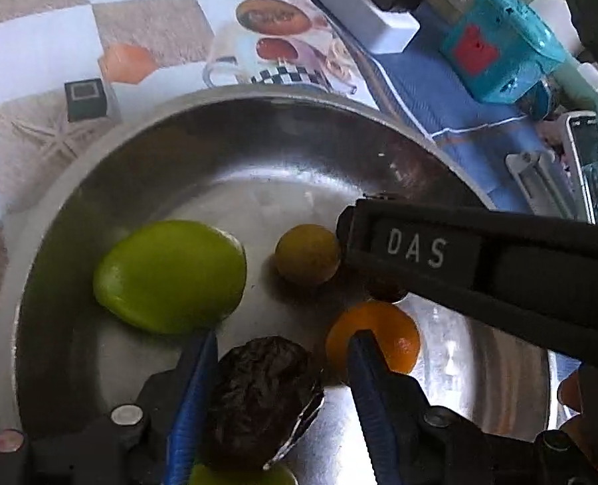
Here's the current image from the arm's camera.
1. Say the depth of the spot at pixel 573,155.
232 millimetres
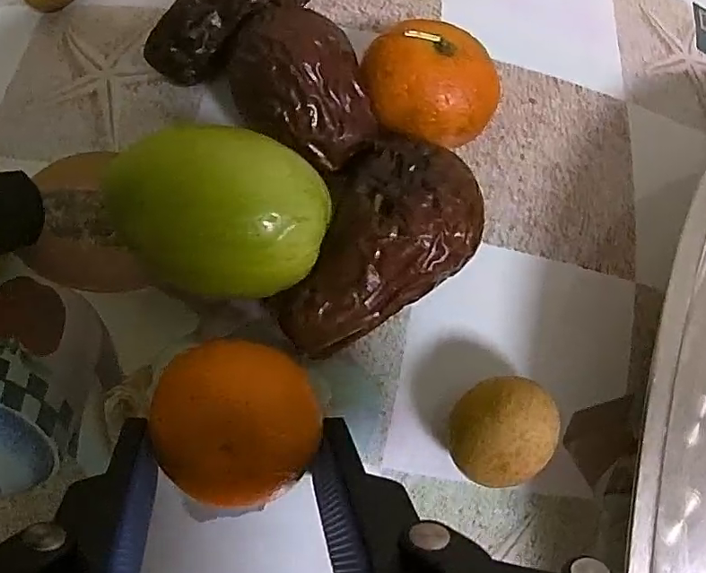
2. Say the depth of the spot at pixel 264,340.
135 millimetres
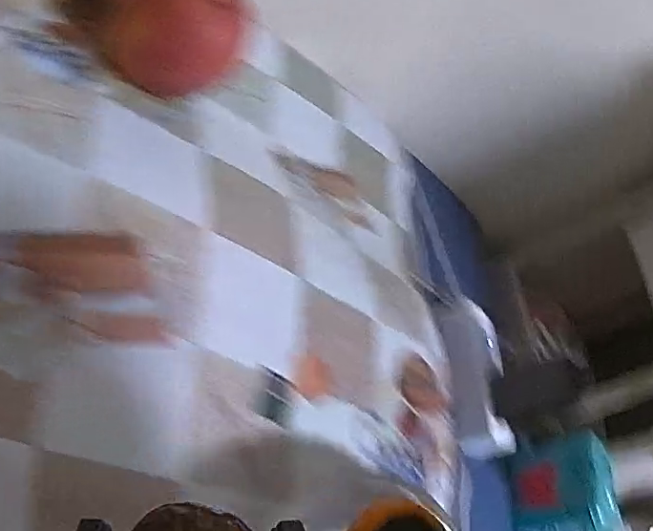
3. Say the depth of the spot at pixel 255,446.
260 millimetres
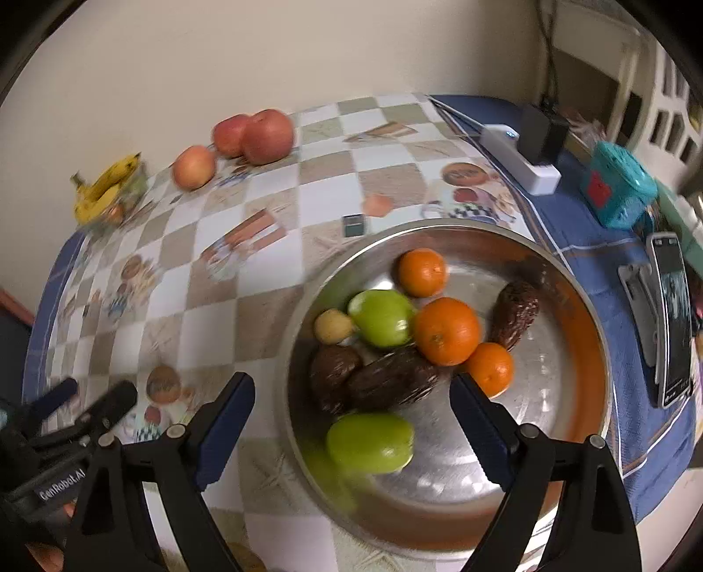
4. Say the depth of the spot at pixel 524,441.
61 millimetres
